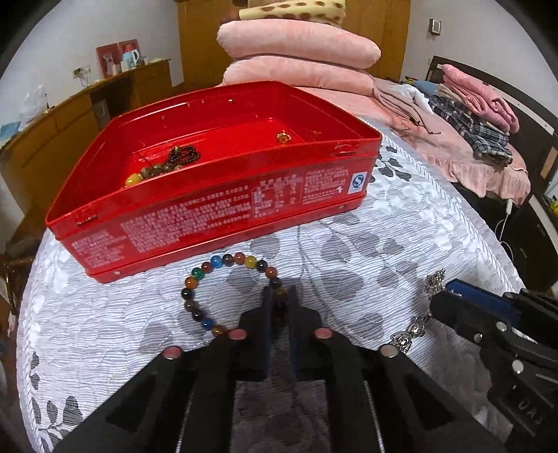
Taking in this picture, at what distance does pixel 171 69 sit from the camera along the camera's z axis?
2.292 metres

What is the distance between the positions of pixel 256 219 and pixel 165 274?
0.243 ft

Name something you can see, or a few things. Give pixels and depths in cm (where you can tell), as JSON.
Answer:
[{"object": "red open box", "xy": [216, 195], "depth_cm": 11.4}, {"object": "multicoloured bead bracelet", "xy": [213, 279]}, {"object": "yellow bead", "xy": [134, 179]}, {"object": "wooden cabinet", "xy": [70, 118]}]

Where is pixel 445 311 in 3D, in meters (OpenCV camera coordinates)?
(0.091, 0.040, 0.086)

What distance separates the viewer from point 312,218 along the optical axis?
16.3cm

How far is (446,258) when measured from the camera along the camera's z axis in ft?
0.478

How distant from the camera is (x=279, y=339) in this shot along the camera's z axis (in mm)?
110

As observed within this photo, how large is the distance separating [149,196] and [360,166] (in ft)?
0.447

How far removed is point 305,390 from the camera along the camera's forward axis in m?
0.091

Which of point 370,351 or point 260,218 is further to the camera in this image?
point 260,218

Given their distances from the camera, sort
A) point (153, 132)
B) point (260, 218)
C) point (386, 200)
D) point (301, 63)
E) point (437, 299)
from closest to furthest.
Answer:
1. point (437, 299)
2. point (260, 218)
3. point (386, 200)
4. point (153, 132)
5. point (301, 63)

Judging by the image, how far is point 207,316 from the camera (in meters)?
0.115

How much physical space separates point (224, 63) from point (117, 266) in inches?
149.36

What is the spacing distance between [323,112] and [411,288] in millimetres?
186

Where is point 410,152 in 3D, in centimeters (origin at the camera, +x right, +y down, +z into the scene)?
(20.2, -13.1, 26.6)

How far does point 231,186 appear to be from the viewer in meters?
0.113

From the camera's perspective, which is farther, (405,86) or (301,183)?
(405,86)

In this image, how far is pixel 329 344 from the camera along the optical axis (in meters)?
0.072
